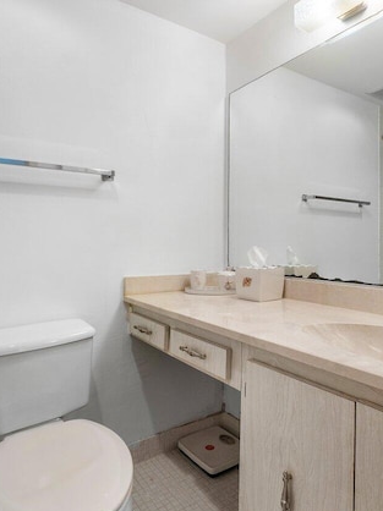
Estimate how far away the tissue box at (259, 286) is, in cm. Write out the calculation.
Edge pixels: (235, 284), (284, 284)
Actual span ≈ 20.9 cm
Span in the image = 284 − 235 = 49 px
Focal length ≈ 350 px
Distance from the camera = focal length × actual span / span in the image = 350 × 20.9 / 49 = 149.3 cm
